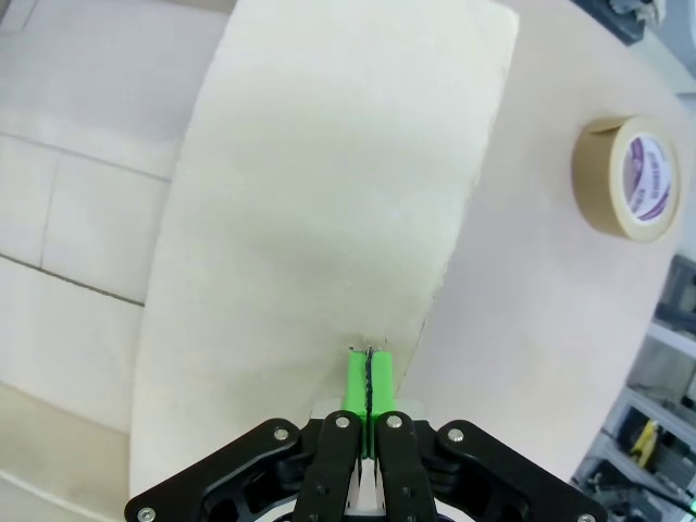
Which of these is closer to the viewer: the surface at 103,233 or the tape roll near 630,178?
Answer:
The surface at 103,233
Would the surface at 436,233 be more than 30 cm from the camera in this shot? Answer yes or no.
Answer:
No
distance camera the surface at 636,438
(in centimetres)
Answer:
143 cm
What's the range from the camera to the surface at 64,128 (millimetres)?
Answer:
225 mm
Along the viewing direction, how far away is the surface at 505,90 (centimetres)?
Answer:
28 cm
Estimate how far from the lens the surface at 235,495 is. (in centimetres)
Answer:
8 cm
